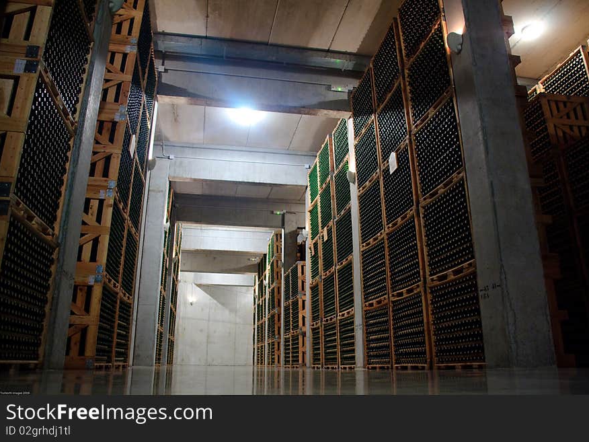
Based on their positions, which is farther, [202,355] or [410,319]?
[202,355]

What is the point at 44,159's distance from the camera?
4.54m

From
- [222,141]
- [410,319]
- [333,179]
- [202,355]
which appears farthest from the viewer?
[202,355]

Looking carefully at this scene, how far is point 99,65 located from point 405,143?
15.7 ft

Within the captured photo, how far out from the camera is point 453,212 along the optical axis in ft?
19.4

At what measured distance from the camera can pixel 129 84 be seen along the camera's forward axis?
7.18 metres

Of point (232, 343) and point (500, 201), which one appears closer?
point (500, 201)

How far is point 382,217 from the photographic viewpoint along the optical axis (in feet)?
27.1

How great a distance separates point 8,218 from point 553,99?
8645 millimetres

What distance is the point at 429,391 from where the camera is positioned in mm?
1611

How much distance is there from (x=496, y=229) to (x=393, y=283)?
9.86 feet

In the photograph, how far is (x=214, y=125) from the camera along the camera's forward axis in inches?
527

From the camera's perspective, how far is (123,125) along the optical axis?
7.02m

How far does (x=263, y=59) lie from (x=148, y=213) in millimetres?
5728

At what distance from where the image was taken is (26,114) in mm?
3848

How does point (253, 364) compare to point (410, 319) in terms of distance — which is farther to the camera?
point (253, 364)

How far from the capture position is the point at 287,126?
1352 centimetres

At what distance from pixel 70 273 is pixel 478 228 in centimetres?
487

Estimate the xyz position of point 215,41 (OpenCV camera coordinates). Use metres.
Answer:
(-1.82, -4.13, 10.14)

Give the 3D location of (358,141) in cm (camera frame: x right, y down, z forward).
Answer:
(147, -181, 1008)

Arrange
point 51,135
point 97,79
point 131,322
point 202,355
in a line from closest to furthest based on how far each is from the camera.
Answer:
point 51,135 < point 97,79 < point 131,322 < point 202,355

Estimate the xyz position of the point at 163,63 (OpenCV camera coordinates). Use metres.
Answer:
(-3.10, -3.72, 10.41)

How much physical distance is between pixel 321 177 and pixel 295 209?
5912mm
